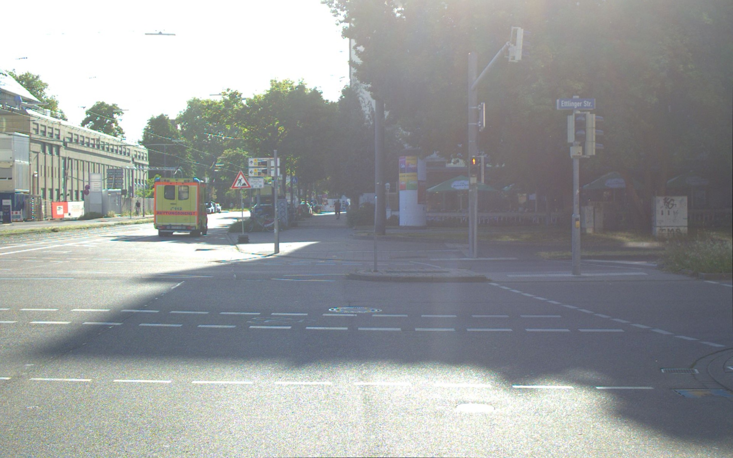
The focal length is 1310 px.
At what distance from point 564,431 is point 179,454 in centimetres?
282

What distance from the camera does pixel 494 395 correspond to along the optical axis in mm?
11070

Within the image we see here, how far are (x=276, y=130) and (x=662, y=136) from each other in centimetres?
3407

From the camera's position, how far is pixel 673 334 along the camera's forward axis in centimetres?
1609

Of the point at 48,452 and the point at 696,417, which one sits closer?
the point at 48,452

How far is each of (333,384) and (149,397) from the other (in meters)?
1.83

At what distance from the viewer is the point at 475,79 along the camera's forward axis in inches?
1788

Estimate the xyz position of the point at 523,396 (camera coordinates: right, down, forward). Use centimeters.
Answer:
(133, 143, 1095)

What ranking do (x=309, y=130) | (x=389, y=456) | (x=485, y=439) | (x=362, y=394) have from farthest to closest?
1. (x=309, y=130)
2. (x=362, y=394)
3. (x=485, y=439)
4. (x=389, y=456)

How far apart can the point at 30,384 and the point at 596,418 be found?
15.6 ft

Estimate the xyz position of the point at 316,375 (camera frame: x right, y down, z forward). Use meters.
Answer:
(-0.44, 1.39, 12.08)

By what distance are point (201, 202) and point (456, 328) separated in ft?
149

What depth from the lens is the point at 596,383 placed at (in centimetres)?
1189

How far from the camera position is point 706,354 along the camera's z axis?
1418 centimetres

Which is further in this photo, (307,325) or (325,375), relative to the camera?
(307,325)

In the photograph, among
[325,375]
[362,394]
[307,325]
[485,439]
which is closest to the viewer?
[485,439]

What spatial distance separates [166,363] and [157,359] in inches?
15.3

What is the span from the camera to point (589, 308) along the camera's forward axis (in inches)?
763

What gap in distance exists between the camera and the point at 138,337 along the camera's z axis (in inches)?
591

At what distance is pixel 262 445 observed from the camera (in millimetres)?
8559

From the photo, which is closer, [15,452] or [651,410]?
[15,452]

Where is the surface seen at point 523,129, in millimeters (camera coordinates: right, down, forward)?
(5440, -3227, 44649)

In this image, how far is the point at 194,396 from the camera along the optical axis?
34.8 ft
